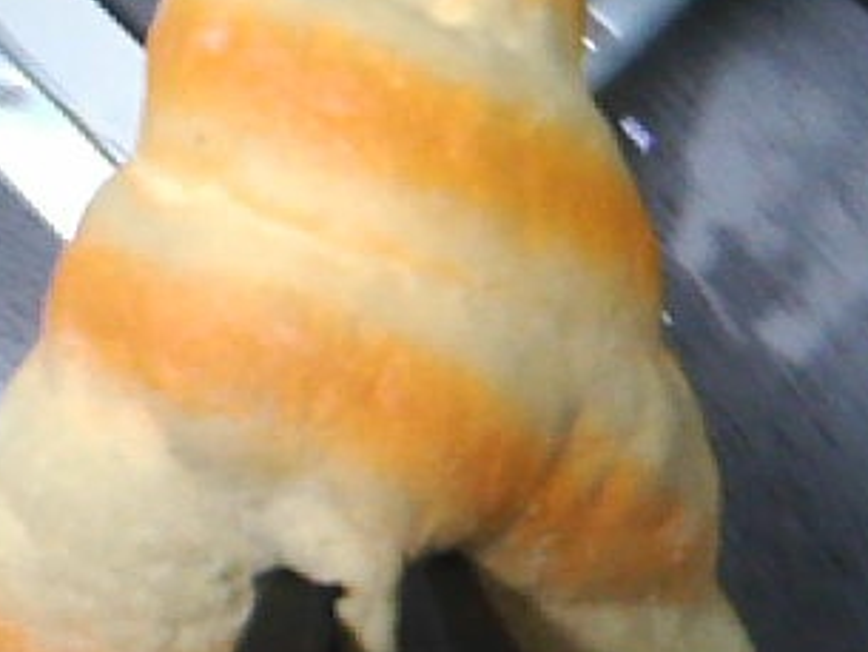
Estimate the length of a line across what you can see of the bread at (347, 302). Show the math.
Physical size ≈ 6.1 cm
Edges: (18, 371), (653, 239)
Size in the image = √((653 - 18)² + (371 - 239)²) = 649 px
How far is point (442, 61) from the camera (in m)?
0.12
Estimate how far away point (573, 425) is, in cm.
11.9
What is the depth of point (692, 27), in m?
0.32
